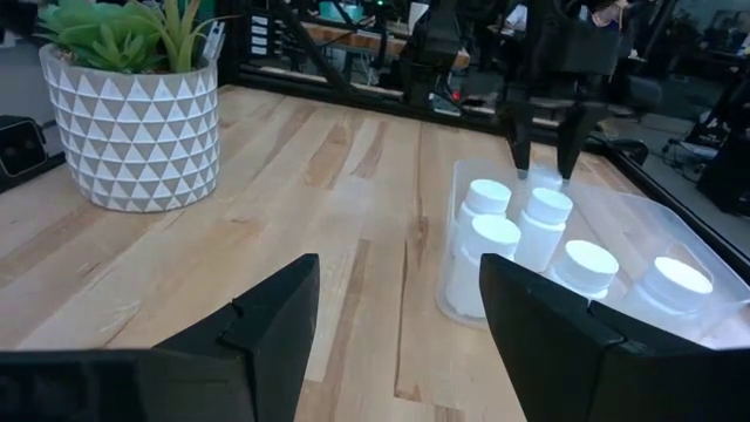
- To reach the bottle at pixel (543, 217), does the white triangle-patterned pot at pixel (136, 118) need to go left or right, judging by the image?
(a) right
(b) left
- (a)
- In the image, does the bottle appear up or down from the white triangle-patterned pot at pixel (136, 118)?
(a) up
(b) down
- (b)
